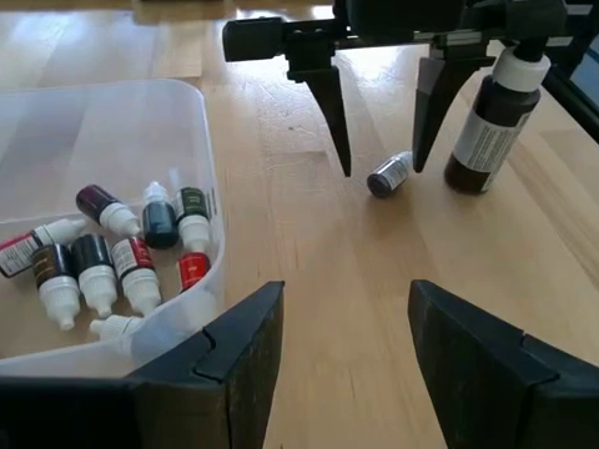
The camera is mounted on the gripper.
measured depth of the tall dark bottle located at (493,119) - 0.24 m
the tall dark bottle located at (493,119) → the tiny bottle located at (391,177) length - 0.07 m
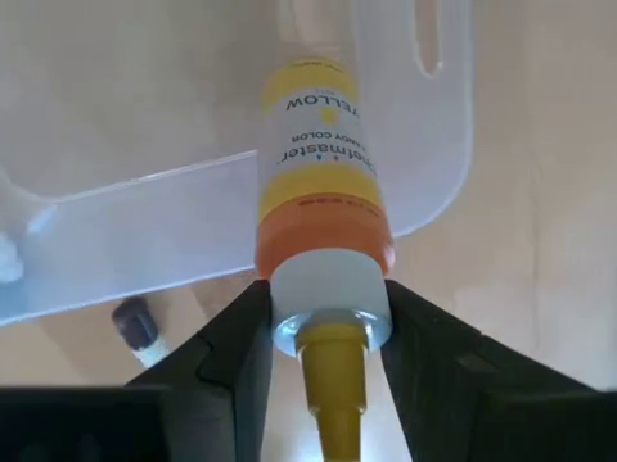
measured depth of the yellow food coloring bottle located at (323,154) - 0.11 m
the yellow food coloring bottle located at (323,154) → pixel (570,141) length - 0.16 m
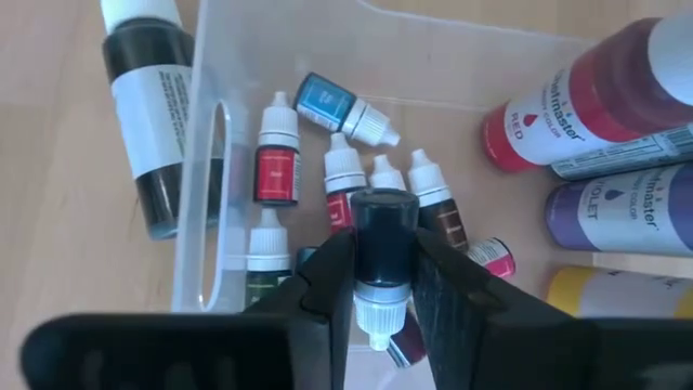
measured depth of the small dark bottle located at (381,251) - 0.09 m
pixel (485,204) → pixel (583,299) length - 0.06 m
